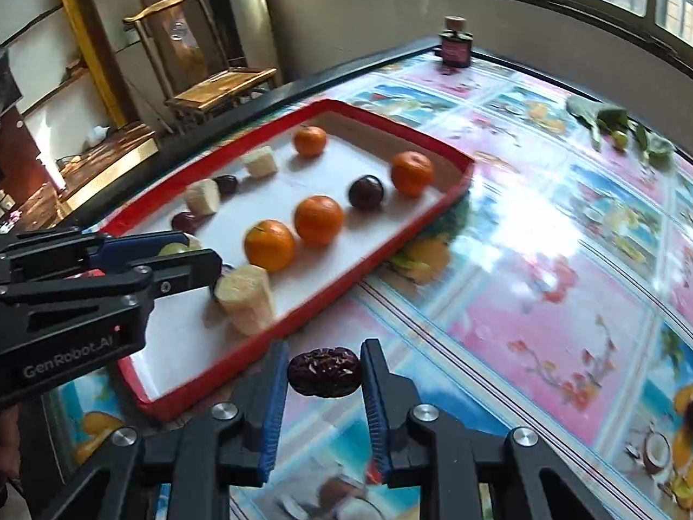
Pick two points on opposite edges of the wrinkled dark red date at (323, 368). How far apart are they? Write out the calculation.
Real size: about 1.9 cm
Endpoints: (323, 348), (325, 399)
Size in the image = sqrt((325 - 323)^2 + (399 - 348)^2) = 51 px
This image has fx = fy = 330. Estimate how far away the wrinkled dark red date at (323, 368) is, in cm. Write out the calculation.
Depth = focal length * real size / size in the image = 330 * 1.9 / 51 = 12.3 cm
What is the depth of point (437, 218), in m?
0.249
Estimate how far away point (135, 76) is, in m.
1.502
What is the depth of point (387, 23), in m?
1.220
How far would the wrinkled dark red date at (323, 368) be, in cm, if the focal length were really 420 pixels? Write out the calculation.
Depth = focal length * real size / size in the image = 420 * 1.9 / 51 = 15.6 cm
